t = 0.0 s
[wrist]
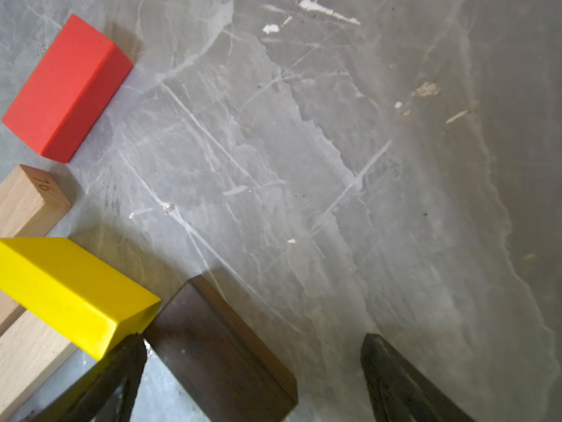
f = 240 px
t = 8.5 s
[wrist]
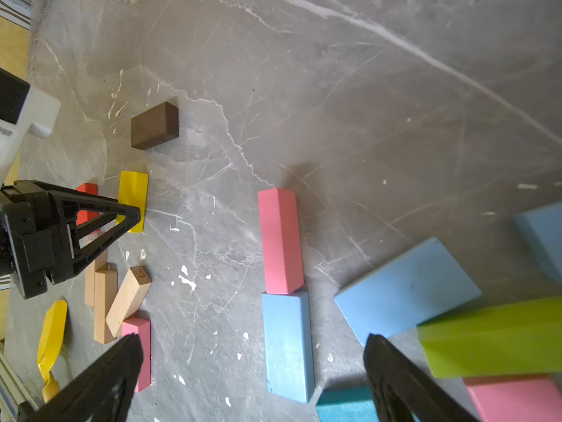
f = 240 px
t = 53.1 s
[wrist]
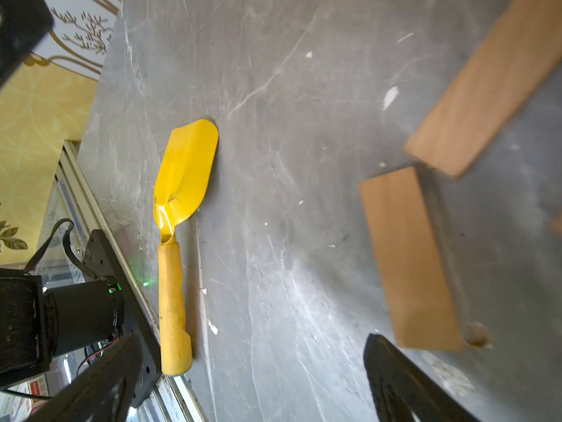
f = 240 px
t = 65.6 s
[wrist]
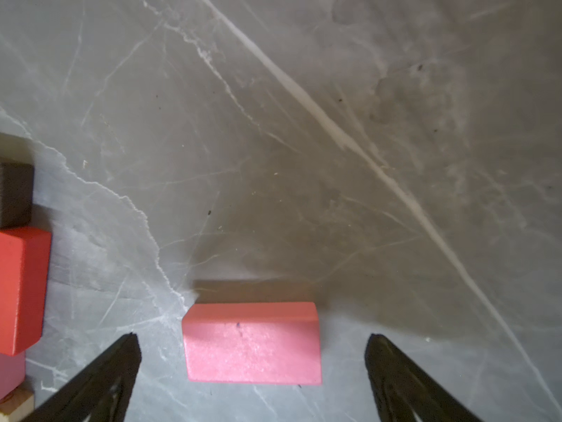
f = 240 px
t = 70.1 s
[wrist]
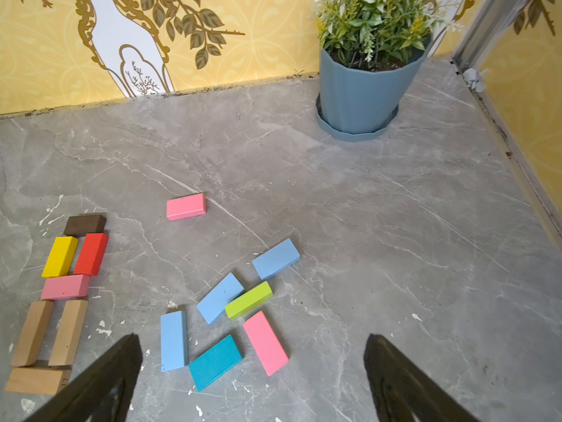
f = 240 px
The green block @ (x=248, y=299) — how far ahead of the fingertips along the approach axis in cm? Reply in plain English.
Close to 15.8cm.
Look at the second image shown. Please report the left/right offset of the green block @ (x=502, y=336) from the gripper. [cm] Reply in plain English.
Approximately 9.9cm right.
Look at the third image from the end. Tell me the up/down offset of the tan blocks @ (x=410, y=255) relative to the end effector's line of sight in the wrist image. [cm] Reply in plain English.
Around 2.4cm up, I think.
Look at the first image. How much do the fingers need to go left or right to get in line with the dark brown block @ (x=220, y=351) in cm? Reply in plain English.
For the dark brown block @ (x=220, y=351): 1.0cm left.
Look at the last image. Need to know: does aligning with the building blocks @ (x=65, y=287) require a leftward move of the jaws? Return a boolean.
True
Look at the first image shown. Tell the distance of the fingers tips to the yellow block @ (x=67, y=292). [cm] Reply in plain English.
roughly 7.0cm
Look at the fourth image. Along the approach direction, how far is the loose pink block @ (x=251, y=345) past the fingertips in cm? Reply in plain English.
Around 0.6cm forward.
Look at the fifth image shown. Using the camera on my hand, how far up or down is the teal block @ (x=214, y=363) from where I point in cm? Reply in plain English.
About 18.9cm down.
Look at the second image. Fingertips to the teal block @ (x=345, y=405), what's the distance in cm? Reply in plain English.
Roughly 8.2cm.
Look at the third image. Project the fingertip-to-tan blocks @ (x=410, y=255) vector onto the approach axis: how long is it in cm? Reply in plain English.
About 2.5cm, forward only.
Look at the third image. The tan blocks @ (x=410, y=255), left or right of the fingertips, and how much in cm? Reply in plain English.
Something like 7.2cm right.
